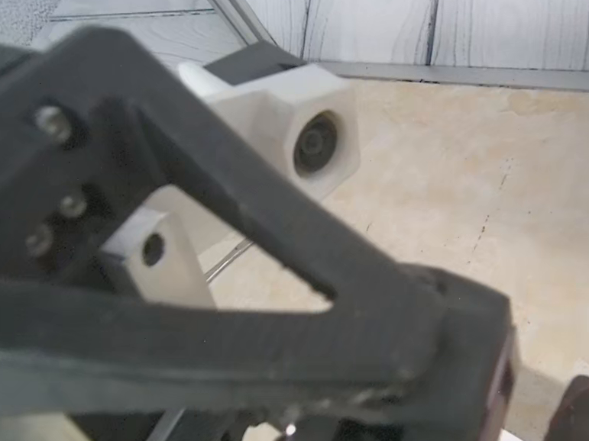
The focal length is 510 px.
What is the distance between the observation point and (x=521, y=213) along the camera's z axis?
42.3 centimetres

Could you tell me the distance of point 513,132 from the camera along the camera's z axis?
1.552ft

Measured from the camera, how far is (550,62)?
1.635 feet

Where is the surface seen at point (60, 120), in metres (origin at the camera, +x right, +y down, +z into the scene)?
(-0.033, -0.013, 0.085)

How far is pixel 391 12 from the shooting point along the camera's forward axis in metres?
0.593

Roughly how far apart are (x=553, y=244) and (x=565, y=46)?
0.201 metres

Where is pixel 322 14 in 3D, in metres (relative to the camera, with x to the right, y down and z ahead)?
(0.041, -0.234, 0.671)

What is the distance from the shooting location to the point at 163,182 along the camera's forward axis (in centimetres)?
9.6

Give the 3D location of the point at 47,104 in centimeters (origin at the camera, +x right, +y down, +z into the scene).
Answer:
(-3.5, -1.5, 8.6)

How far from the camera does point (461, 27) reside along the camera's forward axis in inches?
21.41

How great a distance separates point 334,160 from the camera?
0.501 feet

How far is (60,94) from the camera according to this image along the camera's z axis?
0.086 m

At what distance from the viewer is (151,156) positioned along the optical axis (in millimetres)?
93
